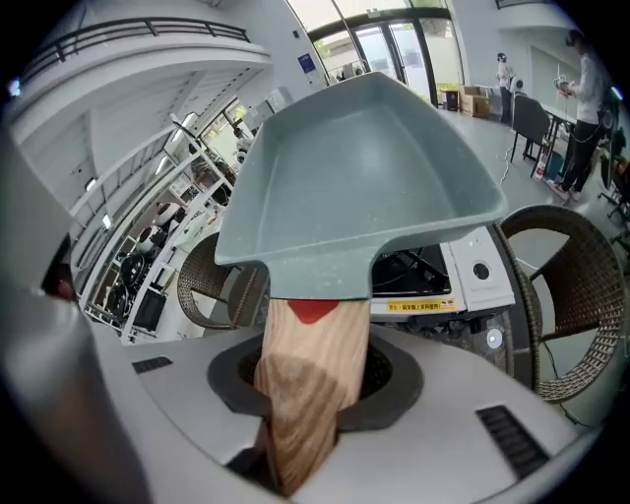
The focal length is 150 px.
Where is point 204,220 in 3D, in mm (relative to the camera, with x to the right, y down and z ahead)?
(-1735, -405, 1952)

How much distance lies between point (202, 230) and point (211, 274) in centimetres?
150.8

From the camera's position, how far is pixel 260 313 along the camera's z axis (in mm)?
333

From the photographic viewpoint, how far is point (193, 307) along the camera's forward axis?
1.904 feet

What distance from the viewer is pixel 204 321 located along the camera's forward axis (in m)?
0.53

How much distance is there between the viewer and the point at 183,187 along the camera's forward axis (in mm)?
5217

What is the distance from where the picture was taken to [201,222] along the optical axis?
190.5 centimetres

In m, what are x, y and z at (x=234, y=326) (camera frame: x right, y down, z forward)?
(-0.210, 0.203, 0.324)

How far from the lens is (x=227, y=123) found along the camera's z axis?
360.5 centimetres

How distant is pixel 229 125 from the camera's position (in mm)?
3656

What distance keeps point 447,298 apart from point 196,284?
98.7cm

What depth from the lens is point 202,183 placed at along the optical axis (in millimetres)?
1825

